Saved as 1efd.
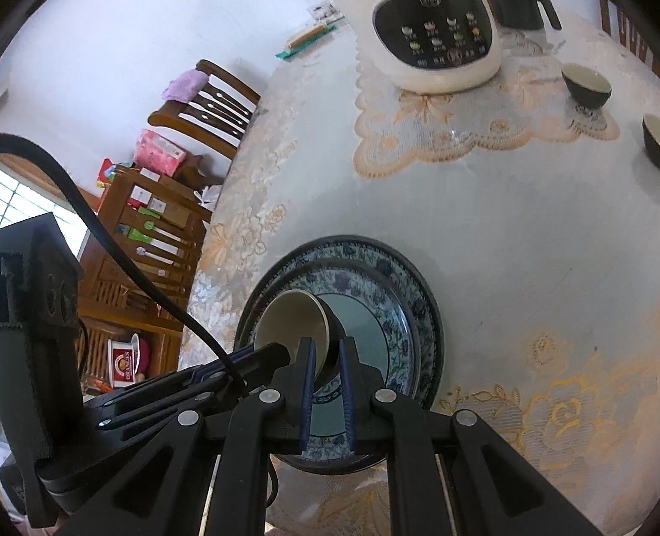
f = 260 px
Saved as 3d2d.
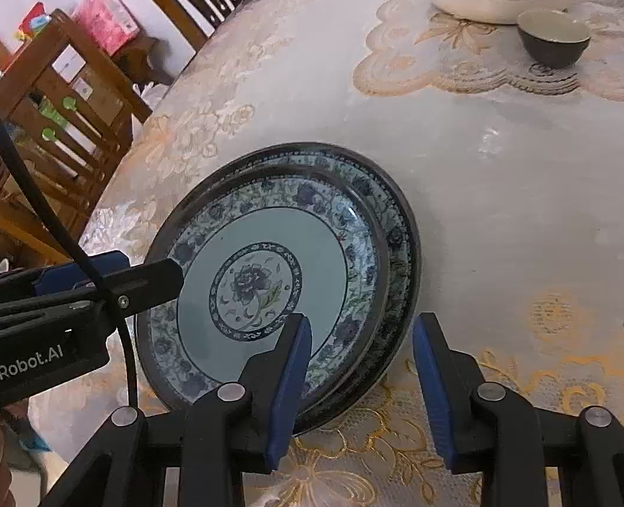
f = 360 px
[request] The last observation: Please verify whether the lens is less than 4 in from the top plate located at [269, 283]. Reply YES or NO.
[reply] NO
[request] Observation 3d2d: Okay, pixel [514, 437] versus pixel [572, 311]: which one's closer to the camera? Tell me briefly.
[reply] Pixel [514, 437] is nearer the lens.
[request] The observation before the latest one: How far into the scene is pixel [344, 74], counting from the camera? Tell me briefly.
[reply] It's roughly 14.0 in from the lens.
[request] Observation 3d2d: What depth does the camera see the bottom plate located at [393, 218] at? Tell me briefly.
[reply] 6.8 in or so.
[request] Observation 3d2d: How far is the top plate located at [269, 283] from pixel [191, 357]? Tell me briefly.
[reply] ~2.3 in
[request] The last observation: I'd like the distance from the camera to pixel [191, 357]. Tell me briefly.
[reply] Depth: 7.2 in.
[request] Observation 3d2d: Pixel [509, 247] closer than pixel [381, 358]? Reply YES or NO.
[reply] NO
